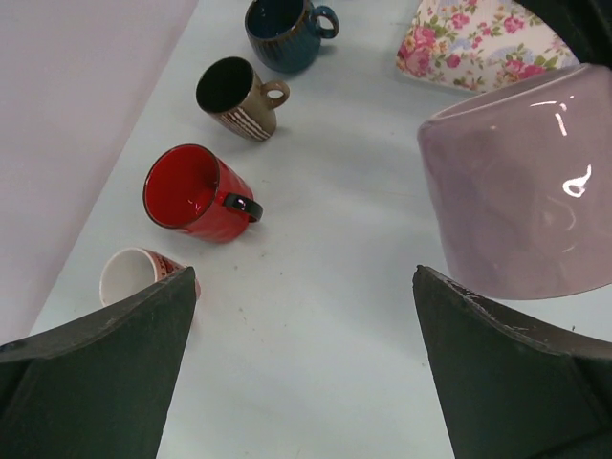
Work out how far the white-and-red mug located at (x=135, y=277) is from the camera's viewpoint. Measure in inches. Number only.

15.4

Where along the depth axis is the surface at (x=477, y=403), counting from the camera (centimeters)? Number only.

9.4

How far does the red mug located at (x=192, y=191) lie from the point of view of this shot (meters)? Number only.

0.434

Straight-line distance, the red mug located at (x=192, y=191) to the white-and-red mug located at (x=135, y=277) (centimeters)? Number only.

11.5

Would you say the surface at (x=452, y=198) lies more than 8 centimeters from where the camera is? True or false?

true

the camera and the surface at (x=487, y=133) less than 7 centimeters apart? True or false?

false

